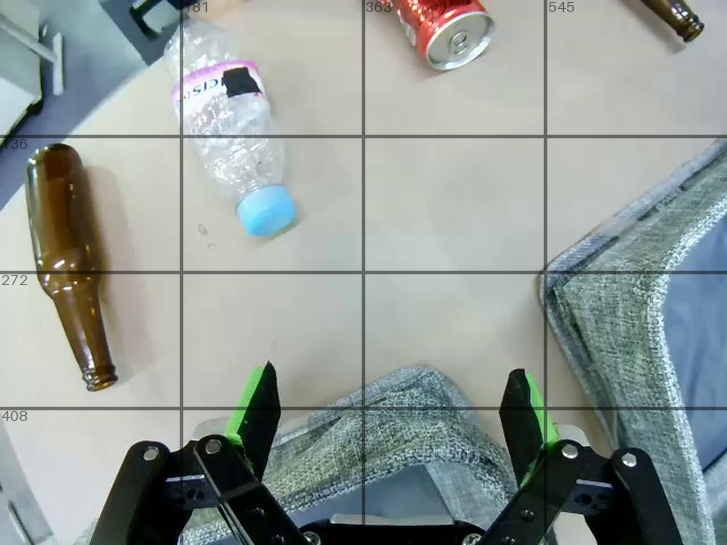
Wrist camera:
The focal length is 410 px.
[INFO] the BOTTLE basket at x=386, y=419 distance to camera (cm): 17.0
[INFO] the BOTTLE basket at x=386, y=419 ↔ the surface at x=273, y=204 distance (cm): 12.8
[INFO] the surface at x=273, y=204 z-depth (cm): 22.1
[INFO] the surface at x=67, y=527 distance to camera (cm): 26.6
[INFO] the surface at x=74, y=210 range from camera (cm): 25.4
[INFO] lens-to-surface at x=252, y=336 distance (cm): 25.3
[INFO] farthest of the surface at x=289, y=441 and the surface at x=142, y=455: surface at x=289, y=441
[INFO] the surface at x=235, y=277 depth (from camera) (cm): 25.8
